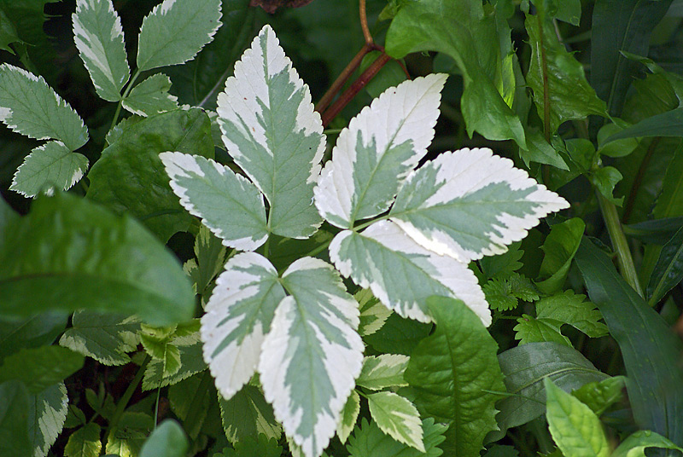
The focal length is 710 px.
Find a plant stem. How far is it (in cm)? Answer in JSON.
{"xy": [619, 243], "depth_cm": 24.3}
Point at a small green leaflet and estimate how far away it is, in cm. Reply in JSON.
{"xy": [275, 135], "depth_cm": 19.8}
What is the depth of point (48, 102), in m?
0.219
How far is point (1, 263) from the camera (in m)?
0.157
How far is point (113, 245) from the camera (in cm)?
14.9
